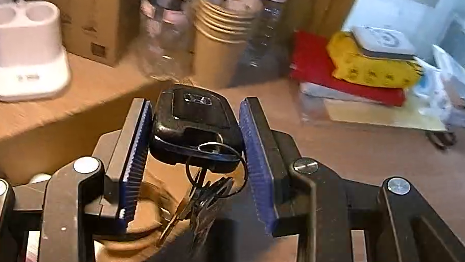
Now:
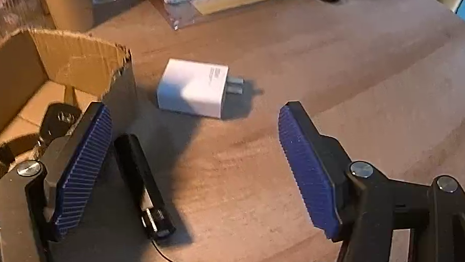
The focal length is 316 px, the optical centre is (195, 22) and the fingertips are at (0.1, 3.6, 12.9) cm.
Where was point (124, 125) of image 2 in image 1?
[228, 207]
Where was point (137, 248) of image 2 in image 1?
out of view
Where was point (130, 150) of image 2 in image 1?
[226, 234]
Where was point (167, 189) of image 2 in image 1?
out of view
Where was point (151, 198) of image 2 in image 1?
out of view
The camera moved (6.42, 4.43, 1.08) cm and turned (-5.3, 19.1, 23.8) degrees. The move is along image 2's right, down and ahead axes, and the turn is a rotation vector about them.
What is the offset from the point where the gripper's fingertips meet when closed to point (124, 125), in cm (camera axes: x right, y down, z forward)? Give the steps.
Match in image 1: (228, 207)
Lens distortion: too large to triangulate
Estimated depth ≈ 24.7 cm
Right of the camera ≈ -5.8 cm
Down from the camera ≈ 8.5 cm
Offset = (right, down, depth) − fingertips = (-5.8, 8.5, 24.7) − (0.1, 3.6, 12.9) = (-5.9, 4.9, 11.8) cm
Between the fingers? no
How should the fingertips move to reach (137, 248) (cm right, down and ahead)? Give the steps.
Match in image 1: out of view, so can't triangulate
Estimated depth ≈ 17.0 cm
Right of the camera ≈ -3.9 cm
Down from the camera ≈ 15.2 cm
Offset = (right, down, depth) − fingertips = (-3.9, 15.2, 17.0) − (0.1, 3.6, 12.9) = (-4.0, 11.6, 4.1) cm
Between the fingers? no
